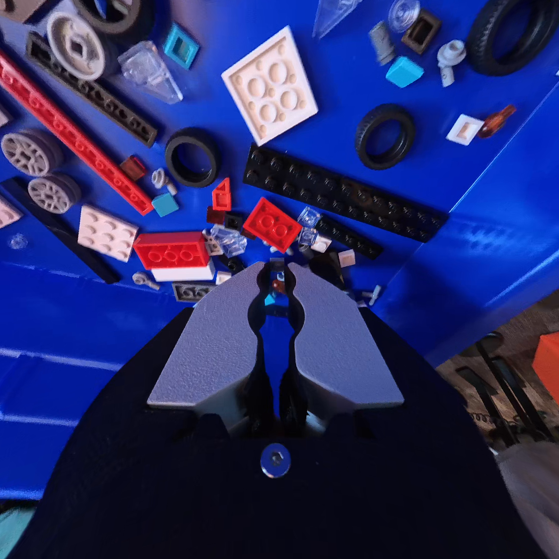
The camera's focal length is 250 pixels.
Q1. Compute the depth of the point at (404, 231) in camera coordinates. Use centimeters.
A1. Depth: 12.5 centimeters.

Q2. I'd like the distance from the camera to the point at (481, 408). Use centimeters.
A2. The camera is 174.6 centimeters from the point at (481, 408).

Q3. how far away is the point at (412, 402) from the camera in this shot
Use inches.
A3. That's 2.5 inches.

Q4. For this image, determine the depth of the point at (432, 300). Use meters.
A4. It's roughly 0.124 meters from the lens.

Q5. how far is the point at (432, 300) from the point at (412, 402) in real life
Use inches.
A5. I'd say 3.0 inches.

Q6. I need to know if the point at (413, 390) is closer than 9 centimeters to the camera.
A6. Yes.

